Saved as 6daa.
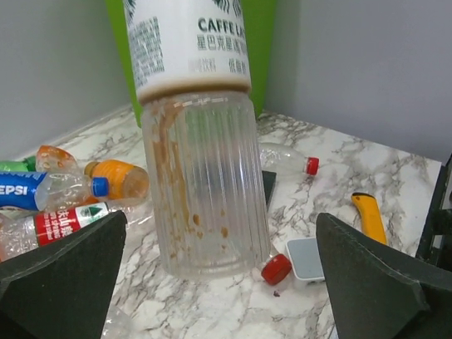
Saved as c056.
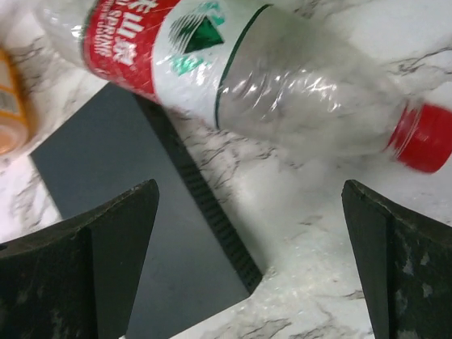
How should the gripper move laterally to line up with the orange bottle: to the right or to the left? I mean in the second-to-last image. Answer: Left
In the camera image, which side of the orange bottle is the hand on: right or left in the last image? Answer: Right
